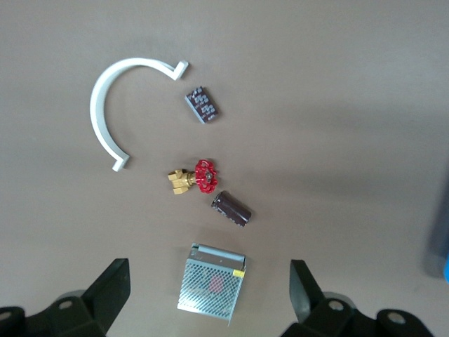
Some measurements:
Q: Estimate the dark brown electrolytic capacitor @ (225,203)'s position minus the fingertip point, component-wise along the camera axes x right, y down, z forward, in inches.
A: (0.3, -0.5, 10.6)
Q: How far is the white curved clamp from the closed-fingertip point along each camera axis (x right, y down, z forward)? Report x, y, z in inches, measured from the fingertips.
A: (-6.9, -7.2, 9.2)
